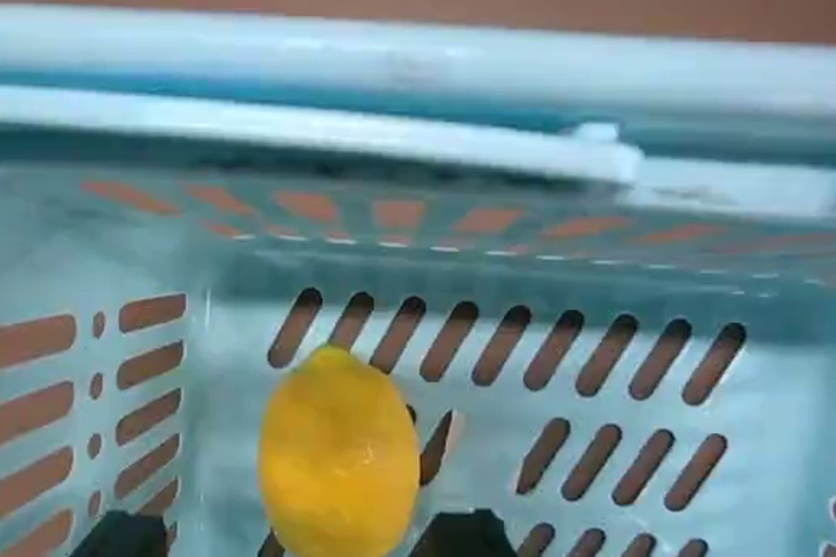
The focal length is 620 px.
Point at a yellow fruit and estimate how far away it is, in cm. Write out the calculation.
Location: (339, 445)
Edge pixels: (259, 463), (418, 463)
Size in the image = 418 − 259 = 159 px
True size ≈ 5.8 cm
Distance from the camera = focal length × true size / size in the image = 620 × 5.8 / 159 = 22.6 cm
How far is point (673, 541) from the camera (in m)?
0.27
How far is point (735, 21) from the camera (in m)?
0.24
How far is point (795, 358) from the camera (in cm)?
25.0
